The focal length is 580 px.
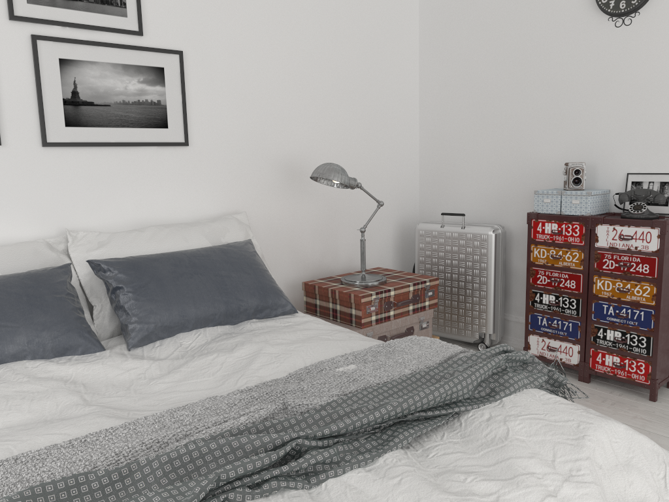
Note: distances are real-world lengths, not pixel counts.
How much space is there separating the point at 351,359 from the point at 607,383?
6.27ft

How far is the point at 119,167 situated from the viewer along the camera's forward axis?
9.41ft

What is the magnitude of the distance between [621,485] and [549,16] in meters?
2.83

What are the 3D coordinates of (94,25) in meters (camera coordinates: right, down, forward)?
(-1.13, -1.06, 2.72)

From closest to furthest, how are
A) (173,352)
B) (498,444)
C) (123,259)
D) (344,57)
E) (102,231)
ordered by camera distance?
(498,444)
(173,352)
(123,259)
(102,231)
(344,57)

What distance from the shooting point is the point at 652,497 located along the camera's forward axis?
150cm

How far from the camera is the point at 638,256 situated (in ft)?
9.67

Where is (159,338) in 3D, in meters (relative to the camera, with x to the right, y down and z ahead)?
(-0.71, 0.35, 2.36)

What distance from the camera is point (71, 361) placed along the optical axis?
2.07m

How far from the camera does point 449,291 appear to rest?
3.88m

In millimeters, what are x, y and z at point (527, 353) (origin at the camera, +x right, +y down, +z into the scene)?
(656, 348, 1970)

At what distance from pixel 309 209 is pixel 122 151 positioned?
123 centimetres

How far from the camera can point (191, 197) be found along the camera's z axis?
10.3ft

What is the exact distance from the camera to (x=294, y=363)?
6.72 feet

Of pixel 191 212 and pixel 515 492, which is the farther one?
pixel 191 212

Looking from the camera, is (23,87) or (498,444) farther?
(23,87)

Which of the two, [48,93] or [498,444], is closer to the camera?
[498,444]

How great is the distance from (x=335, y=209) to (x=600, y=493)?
8.71ft

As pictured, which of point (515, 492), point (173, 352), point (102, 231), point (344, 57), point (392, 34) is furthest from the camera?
point (392, 34)

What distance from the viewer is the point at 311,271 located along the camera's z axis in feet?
12.3

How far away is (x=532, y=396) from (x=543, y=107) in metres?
2.30

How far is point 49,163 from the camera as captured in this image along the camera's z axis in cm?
266

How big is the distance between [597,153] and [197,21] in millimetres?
2338
